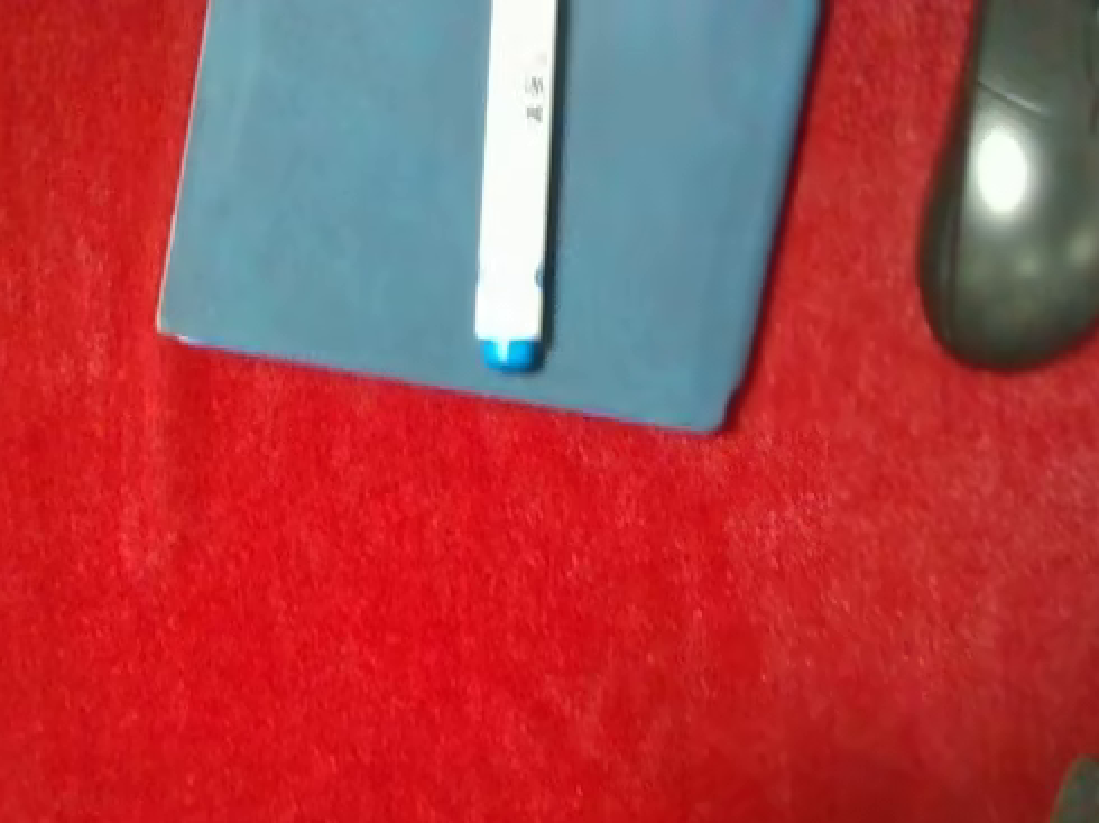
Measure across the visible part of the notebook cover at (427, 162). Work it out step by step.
Actual span: about 15.5 cm
Endpoints: (192, 125), (776, 219)
Apparent span = sqrt((776 - 192)^2 + (219 - 125)^2) = 592 px
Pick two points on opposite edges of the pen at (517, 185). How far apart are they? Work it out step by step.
Actual span: about 1.7 cm
Endpoints: (482, 183), (549, 187)
Apparent span = sqrt((549 - 482)^2 + (187 - 183)^2) = 67 px
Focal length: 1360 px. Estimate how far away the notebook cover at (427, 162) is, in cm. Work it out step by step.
Depth = focal length * actual span / apparent span = 1360 * 15.5 / 592 = 35.6 cm
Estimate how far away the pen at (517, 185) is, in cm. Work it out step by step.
Depth = focal length * actual span / apparent span = 1360 * 1.7 / 67 = 34.5 cm
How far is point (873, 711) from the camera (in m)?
0.377
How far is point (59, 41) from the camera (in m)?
0.379
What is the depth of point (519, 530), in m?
0.380
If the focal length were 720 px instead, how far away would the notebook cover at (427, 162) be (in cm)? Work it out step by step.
Depth = focal length * actual span / apparent span = 720 * 15.5 / 592 = 18.9 cm
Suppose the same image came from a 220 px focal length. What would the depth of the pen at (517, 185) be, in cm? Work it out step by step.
Depth = focal length * actual span / apparent span = 220 * 1.7 / 67 = 5.6 cm
